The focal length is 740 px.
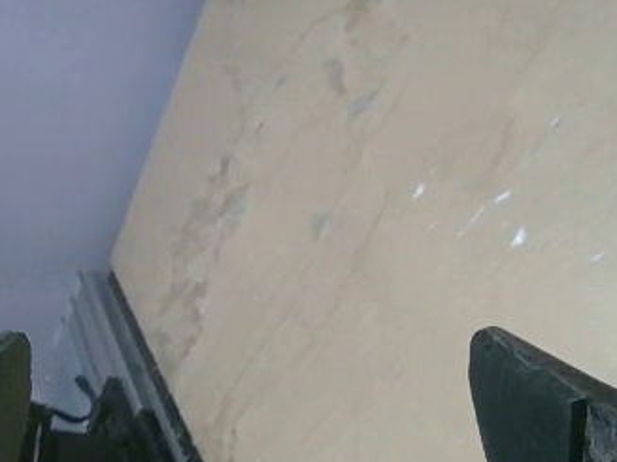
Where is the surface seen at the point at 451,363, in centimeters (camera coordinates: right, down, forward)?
(6.0, 5.6, 31.8)

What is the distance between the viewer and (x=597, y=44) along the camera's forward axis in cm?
29.8

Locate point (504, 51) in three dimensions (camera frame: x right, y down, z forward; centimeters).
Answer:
(8.7, -8.0, 34.2)

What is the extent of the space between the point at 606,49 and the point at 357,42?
0.597 ft

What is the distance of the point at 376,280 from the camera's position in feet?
1.23

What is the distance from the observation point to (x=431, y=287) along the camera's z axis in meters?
0.34

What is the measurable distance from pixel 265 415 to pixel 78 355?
369mm

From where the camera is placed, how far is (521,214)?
1.009 ft

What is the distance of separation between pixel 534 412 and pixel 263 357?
0.34m

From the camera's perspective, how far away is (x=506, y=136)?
0.33 m

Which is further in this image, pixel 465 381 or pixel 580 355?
pixel 465 381

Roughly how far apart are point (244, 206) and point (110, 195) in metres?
0.29

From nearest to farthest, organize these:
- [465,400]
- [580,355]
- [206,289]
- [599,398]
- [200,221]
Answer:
1. [599,398]
2. [580,355]
3. [465,400]
4. [206,289]
5. [200,221]

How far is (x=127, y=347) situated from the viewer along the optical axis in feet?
2.09

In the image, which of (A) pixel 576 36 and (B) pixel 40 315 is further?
(B) pixel 40 315

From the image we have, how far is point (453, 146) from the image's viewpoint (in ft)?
1.16

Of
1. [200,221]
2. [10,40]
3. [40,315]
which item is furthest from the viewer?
[40,315]

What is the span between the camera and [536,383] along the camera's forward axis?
11.6cm

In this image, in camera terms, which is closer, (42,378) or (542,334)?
(542,334)

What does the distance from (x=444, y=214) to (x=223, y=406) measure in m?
0.21

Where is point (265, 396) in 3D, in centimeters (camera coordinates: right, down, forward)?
(-2.6, 9.9, 43.6)

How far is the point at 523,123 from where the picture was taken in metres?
0.32

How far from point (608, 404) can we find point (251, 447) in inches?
14.04
